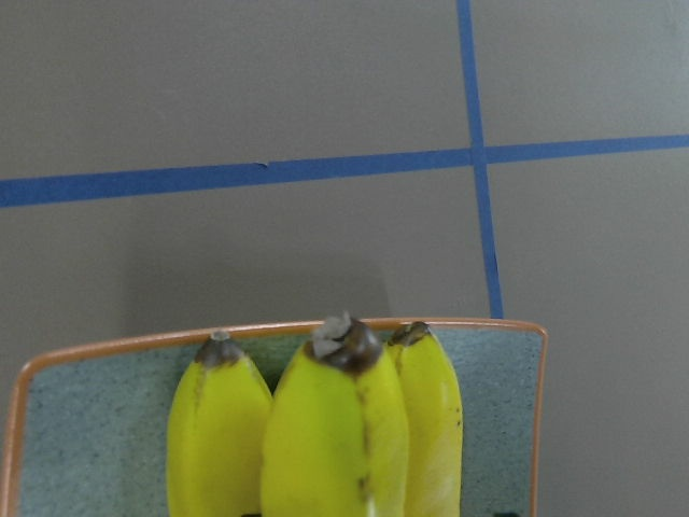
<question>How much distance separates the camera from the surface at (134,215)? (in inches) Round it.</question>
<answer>The camera is 8 inches from the surface at (134,215).</answer>
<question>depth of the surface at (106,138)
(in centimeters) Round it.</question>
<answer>The depth is 20 centimeters.</answer>
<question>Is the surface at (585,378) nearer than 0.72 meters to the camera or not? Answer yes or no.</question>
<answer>yes</answer>
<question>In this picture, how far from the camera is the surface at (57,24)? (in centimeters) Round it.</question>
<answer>About 19 centimeters from the camera.</answer>
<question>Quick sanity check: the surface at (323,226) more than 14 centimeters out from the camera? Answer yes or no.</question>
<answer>yes</answer>
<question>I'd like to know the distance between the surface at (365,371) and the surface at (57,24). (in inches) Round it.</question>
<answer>7 inches</answer>
